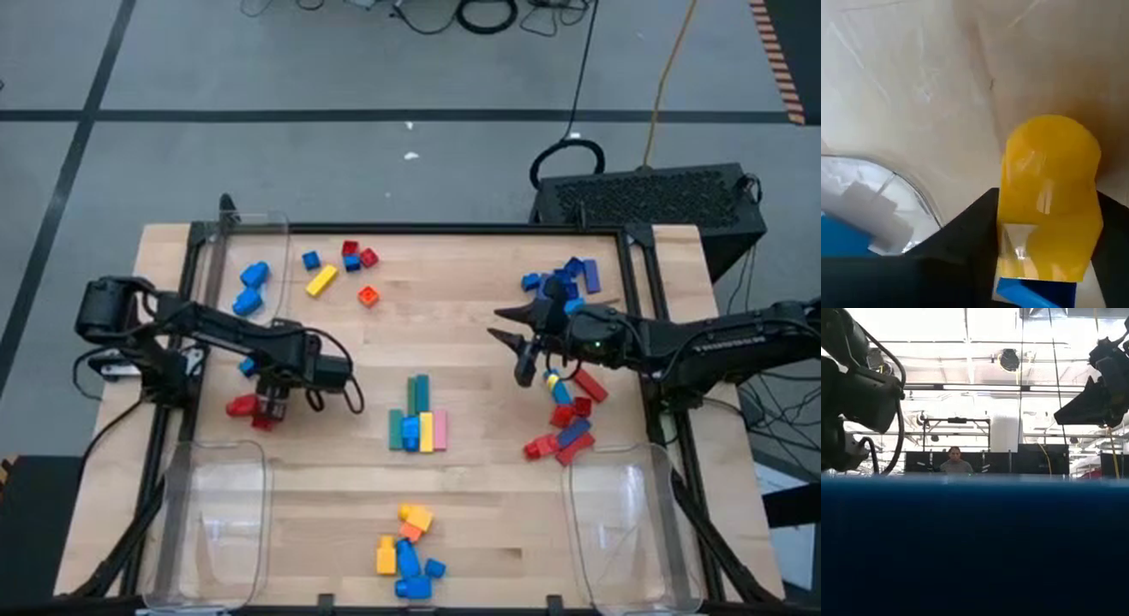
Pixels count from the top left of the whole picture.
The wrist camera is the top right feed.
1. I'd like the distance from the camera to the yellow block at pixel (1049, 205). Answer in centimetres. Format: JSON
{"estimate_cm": 7.6}
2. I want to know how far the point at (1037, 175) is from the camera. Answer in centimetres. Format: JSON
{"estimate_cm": 7.3}
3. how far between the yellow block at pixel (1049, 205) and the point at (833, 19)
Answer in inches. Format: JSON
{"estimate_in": 3.6}
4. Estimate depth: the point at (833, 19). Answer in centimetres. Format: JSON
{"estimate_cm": 9.9}
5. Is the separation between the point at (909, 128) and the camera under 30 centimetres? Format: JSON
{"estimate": true}
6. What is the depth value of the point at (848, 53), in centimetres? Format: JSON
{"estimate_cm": 10.6}
